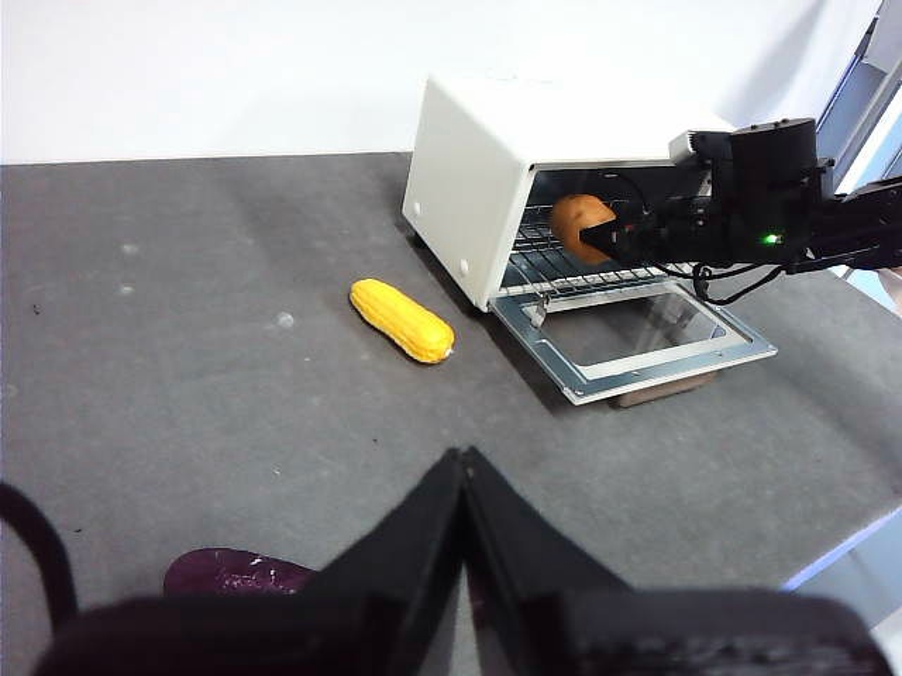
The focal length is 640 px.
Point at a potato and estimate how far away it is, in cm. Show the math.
Location: (578, 227)
Edge pixels: (576, 254), (586, 195)
Size in pixels = √((586 - 576)² + (254 - 195)²) = 60 px
Real size ≈ 6.6 cm
Distance from the camera = focal length · real size / size in pixels = 640 · 6.6 / 60 = 70.4 cm
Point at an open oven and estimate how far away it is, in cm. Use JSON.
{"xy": [479, 169], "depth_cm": 62.8}
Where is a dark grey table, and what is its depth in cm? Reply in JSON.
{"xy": [185, 366], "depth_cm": 55.3}
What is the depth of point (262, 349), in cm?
59.0
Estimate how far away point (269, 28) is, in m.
0.778
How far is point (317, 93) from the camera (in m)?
0.863
